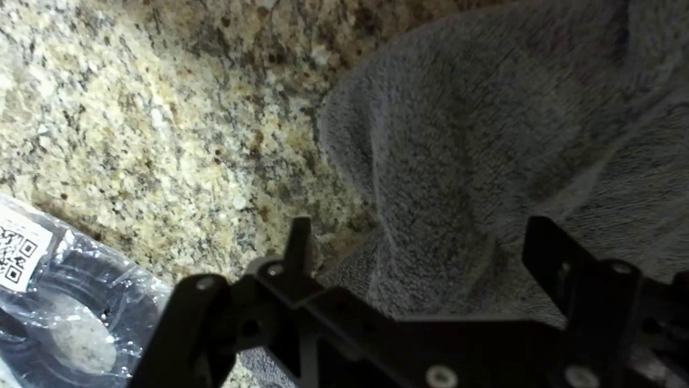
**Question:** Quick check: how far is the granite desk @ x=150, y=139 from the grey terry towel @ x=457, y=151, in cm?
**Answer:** 20 cm.

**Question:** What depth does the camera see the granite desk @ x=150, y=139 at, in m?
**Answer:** 0.26 m.

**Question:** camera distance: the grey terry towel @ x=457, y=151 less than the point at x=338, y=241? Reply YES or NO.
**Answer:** YES.

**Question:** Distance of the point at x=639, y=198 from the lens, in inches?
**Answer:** 7 in.

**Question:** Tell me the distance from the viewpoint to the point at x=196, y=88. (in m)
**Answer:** 0.24 m.

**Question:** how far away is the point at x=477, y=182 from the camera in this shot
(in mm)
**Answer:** 168 mm.

